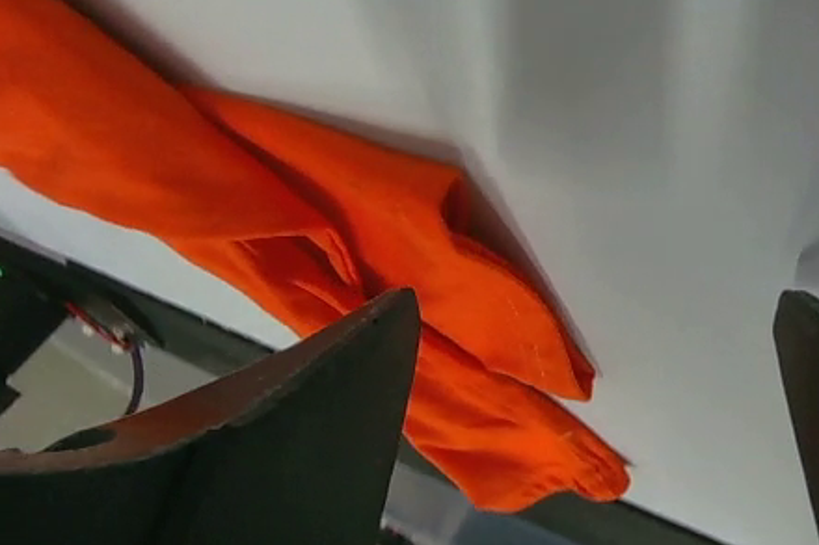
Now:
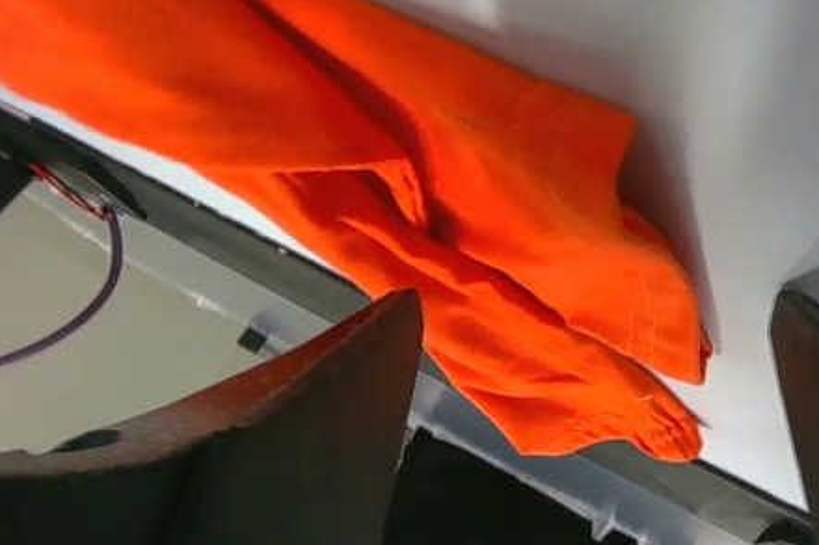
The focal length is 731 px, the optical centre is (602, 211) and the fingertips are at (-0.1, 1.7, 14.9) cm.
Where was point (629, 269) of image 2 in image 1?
[498, 294]
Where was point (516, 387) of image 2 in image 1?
[461, 438]
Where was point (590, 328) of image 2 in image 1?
[503, 366]
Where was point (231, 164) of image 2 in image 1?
[202, 238]
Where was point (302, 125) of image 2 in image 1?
[251, 205]
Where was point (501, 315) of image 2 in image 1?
[429, 361]
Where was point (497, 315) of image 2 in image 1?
[427, 361]
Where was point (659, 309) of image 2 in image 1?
[533, 331]
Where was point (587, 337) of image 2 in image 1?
[505, 377]
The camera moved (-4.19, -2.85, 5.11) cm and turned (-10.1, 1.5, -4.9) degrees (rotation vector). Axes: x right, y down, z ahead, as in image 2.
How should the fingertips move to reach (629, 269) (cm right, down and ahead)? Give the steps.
Same point in image 1: (498, 294)
Lens distortion: small
With the camera's turn undone = (498, 294) rotated by (10.1, -1.5, 4.9) degrees = (478, 155)
Disparity in x = 478 - 629 = -151 px
Pixels from centre = 478 - 602 = -124 px
Depth = (focal length * move right - pixels from centre * move ahead) / disparity = (731 * (-4.19) - (-124) * 5.11) / (-151) = (-3062.89 - (-633.64)) / (-151) = -2429.25 / (-151) = 16.1 cm
Right of the camera = (x - centre x) * depth / focal length = (629 - 602) * 16.1 / 731 = 0.6 cm
Down from the camera = (y - centre y) * depth / focal length = (269 - 211) * 16.1 / 731 = 1.3 cm
From the fingertips = (right, down, depth) - fingertips = (0.6, 1.3, 16.1) - (-0.1, 1.7, 14.9) = (0.7, -0.4, 1.2) cm
Between the fingers? maybe
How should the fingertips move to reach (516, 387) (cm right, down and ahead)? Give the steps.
Same point in image 1: (461, 438)
Lens distortion: small
With the camera's turn undone = (461, 438) rotated by (10.1, -1.5, 4.9) degrees = (434, 291)
Disparity in y = 291 - 387 = -96 px
Pixels from centre = 291 - 211 = 80 px
Depth = (focal length * move down - pixels from centre * move ahead) / disparity = (731 * (-2.85) - 80 * 5.11) / (-96) = (-2083.35 - 408.8) / (-96) = -2492.15 / (-96) = 26.0 cm
Right of the camera = (x - centre x) * depth / focal length = (516 - 602) * 26.0 / 731 = -3.1 cm
Down from the camera = (y - centre y) * depth / focal length = (387 - 211) * 26.0 / 731 = 6.3 cm
From the fingertips = (right, down, depth) - fingertips = (-3.1, 6.3, 26.0) - (-0.1, 1.7, 14.9) = (-3.0, 4.6, 11.1) cm
Between the fingers? no
